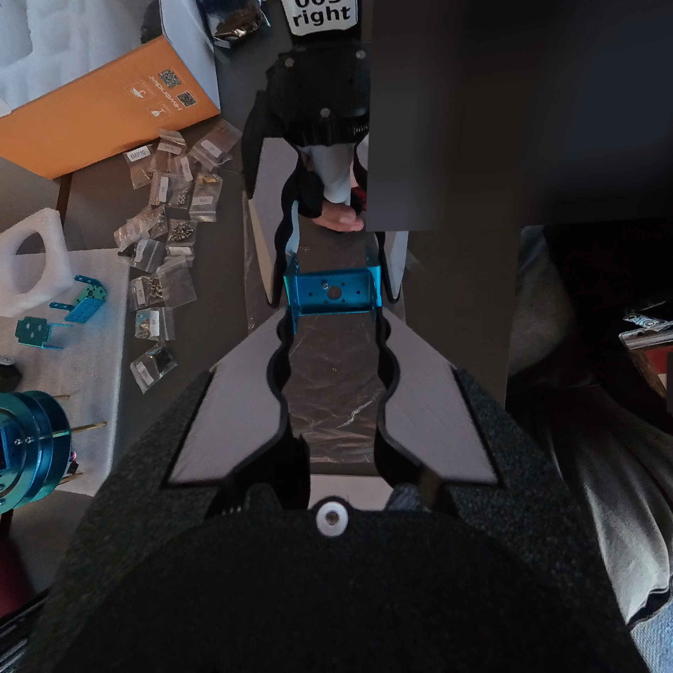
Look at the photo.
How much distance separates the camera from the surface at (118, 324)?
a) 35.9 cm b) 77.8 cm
a) 35.9 cm
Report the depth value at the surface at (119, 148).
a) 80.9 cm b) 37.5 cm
b) 37.5 cm
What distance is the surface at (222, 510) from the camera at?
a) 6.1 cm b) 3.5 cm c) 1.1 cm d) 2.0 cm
a) 6.1 cm
